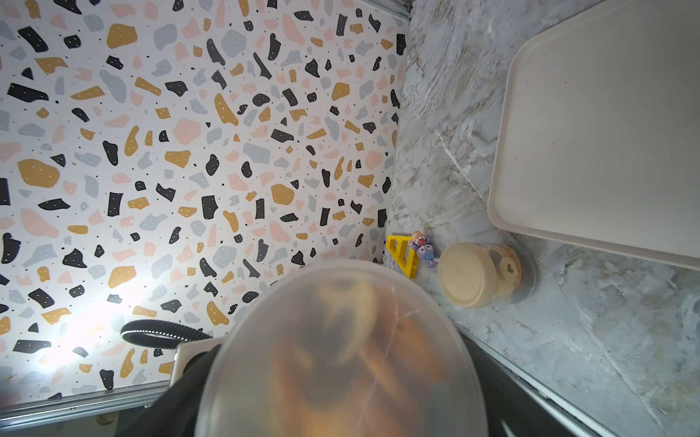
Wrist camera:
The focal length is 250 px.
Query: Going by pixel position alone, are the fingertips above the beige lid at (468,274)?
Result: no
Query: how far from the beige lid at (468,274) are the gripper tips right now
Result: about 27.9 cm
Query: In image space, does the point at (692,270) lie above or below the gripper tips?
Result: above
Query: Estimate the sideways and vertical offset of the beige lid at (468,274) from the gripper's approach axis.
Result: right: 16.0 cm, down: 11.9 cm
